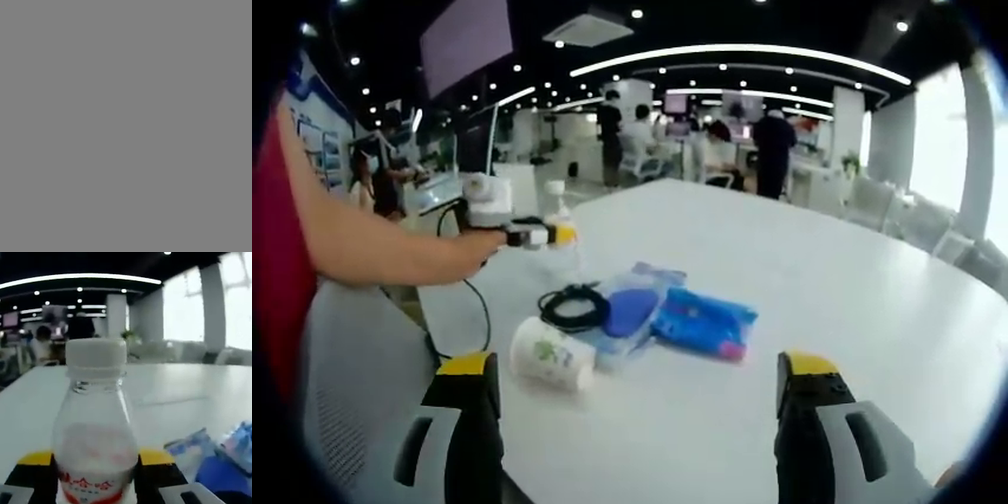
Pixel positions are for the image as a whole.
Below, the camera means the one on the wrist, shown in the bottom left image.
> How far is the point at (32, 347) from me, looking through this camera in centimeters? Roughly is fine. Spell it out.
two hundred fourteen centimetres
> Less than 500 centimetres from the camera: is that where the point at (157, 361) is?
yes
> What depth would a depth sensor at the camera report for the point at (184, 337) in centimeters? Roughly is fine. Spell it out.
three hundred seventy-five centimetres
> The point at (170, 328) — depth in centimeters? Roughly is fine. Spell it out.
four hundred twenty-six centimetres
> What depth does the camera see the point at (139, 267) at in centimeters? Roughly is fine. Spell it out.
three hundred sixty centimetres
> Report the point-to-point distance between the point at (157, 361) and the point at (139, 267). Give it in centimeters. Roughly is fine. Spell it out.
two hundred ninety-seven centimetres
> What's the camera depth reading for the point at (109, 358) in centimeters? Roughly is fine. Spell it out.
eight centimetres
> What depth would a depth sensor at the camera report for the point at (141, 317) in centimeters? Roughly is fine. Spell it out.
five hundred ninety-six centimetres
